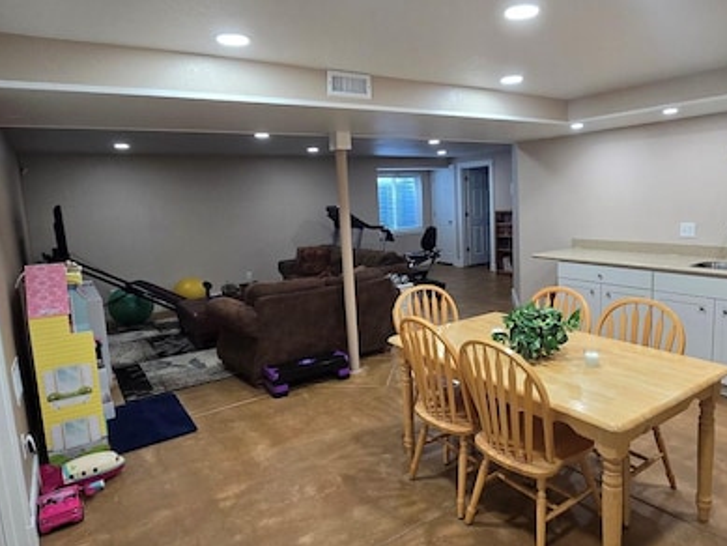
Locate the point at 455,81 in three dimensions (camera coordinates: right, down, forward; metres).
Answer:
(0.66, -1.34, 3.47)

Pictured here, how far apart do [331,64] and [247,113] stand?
25.2 inches

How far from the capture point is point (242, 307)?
433 cm

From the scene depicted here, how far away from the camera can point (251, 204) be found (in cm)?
816

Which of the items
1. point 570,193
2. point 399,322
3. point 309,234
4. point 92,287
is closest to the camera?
point 399,322

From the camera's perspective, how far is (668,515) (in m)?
2.24

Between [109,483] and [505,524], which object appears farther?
[109,483]

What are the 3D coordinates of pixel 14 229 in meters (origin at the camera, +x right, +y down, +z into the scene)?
(-2.69, -0.35, 4.31)

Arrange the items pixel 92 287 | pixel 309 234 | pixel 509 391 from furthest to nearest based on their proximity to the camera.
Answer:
pixel 309 234
pixel 92 287
pixel 509 391

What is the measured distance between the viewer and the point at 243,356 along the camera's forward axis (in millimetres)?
4482

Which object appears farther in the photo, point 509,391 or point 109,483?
point 109,483

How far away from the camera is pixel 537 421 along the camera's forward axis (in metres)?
2.25

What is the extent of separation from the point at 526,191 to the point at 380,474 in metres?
3.61

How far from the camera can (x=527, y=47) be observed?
2661 mm

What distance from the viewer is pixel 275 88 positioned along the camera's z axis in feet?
9.85

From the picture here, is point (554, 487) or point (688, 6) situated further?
point (554, 487)

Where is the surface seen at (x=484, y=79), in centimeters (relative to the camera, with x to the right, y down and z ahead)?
(86, -134, 343)

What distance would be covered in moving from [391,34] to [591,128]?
272 centimetres

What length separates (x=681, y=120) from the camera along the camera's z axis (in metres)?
3.91

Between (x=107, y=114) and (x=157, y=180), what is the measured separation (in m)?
4.56

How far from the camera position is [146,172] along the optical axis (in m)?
7.47

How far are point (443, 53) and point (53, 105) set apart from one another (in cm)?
212

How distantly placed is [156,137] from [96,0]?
3.70 metres
